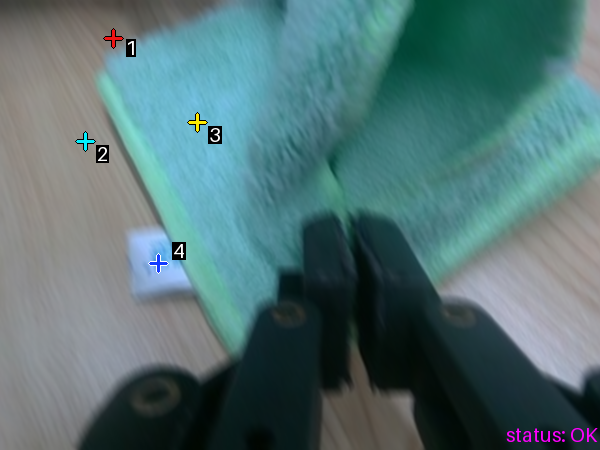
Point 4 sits 125mm from the camera.
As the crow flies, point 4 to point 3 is 45mm.
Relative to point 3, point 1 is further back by 56mm.
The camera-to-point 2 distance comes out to 158mm.
